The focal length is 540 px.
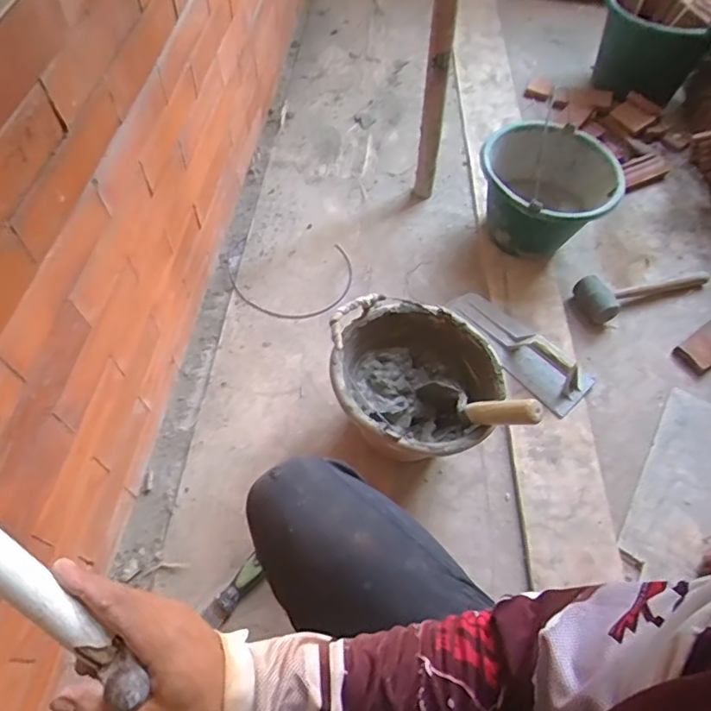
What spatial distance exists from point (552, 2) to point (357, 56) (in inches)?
21.05

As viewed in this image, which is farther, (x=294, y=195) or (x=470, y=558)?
(x=294, y=195)

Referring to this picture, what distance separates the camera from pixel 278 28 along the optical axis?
1.278 meters

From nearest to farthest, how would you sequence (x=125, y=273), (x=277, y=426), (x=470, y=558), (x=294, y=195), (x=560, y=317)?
(x=125, y=273), (x=470, y=558), (x=277, y=426), (x=560, y=317), (x=294, y=195)

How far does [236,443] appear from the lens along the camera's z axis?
0.903 meters

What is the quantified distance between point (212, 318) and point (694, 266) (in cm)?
99.8

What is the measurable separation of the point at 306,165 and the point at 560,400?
29.82 inches

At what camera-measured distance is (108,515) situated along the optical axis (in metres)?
0.751

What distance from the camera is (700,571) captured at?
0.817 m

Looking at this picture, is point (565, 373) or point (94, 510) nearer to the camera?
point (94, 510)

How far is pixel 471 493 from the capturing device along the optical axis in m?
0.872

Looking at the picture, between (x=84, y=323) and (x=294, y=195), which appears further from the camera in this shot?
(x=294, y=195)

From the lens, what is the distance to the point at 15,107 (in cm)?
46.9

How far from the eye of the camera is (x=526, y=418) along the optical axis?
0.697m

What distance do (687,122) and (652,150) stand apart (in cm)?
9.0

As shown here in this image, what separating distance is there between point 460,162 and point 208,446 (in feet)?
2.832

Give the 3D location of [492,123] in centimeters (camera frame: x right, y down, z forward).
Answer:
(33.5, -56.7, 131.7)

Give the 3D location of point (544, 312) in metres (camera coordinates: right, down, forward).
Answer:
(0.362, -0.082, 1.034)

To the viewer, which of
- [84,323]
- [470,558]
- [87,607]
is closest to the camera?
[87,607]

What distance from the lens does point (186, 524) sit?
830 millimetres

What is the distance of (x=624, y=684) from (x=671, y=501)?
2.224ft

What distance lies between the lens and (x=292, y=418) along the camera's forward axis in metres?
0.928

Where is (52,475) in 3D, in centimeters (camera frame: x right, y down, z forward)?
(-34.0, 13.5, 60.4)
